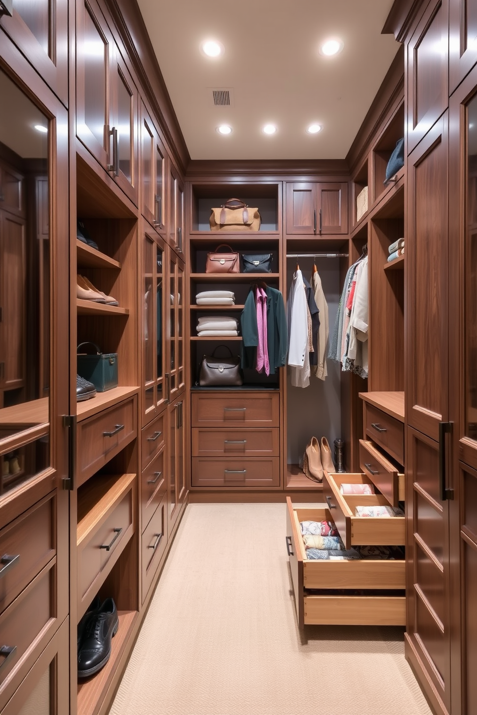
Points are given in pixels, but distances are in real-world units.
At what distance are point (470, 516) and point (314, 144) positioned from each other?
8.67ft

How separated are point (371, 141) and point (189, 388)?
2.11 m

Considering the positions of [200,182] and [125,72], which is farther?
[200,182]

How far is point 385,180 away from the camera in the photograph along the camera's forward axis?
214 cm

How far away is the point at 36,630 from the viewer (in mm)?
910

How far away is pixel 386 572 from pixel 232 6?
2.43 m

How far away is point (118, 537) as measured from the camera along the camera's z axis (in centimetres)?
152

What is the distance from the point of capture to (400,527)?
1.61 m

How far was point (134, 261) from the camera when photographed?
5.82ft

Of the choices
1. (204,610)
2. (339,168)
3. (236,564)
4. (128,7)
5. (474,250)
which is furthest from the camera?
(339,168)

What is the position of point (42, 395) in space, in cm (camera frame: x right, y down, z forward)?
(-46, 9, 94)

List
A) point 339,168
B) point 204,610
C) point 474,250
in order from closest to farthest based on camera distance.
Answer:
point 474,250 < point 204,610 < point 339,168

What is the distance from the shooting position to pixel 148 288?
1.96 metres

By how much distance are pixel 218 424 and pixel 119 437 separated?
1637mm

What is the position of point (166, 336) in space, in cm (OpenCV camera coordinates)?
(-42, -12, 231)

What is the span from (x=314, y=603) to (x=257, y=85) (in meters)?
2.56

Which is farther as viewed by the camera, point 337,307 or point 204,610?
point 337,307

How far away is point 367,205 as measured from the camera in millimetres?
2717

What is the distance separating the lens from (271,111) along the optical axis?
2426mm

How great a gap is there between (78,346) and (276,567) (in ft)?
5.28

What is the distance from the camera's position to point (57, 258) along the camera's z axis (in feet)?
3.28

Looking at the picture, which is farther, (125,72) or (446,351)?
(125,72)

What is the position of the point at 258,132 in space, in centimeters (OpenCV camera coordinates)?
(14, -151, 268)
